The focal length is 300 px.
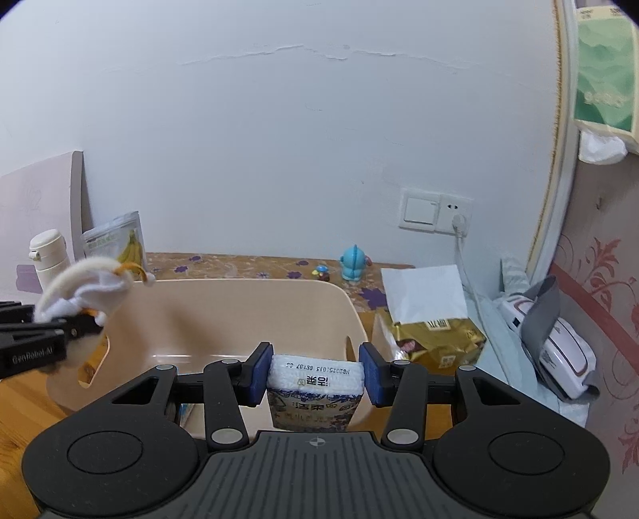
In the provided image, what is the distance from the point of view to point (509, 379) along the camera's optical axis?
360mm

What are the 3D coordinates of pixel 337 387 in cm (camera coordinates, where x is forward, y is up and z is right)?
(11.8, -4.4, 0.8)

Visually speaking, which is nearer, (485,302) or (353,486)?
(353,486)

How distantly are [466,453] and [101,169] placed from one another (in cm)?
82.4

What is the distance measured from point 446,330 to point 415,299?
0.197 feet

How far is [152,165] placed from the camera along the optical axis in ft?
1.854

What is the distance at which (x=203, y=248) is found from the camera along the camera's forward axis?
0.667 m

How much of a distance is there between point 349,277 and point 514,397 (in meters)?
0.523

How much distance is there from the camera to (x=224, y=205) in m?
0.616

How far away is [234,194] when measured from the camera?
1.976 ft

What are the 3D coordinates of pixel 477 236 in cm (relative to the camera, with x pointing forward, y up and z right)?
(63.3, 10.7, 38.1)

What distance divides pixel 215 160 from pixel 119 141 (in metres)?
0.264

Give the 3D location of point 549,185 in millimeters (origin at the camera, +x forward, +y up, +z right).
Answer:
(547, 238, 579)

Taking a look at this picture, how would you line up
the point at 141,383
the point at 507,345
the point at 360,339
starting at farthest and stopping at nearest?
the point at 507,345 > the point at 360,339 > the point at 141,383

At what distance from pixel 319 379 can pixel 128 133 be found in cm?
70.3

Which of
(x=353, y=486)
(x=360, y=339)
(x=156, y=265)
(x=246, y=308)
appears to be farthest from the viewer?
(x=156, y=265)

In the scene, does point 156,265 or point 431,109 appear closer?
point 431,109

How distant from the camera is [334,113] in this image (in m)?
0.518

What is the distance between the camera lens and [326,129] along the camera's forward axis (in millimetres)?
535

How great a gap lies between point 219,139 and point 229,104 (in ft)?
0.252

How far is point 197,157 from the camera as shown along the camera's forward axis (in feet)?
1.839

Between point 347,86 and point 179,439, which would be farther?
point 347,86

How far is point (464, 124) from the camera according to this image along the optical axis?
509 mm
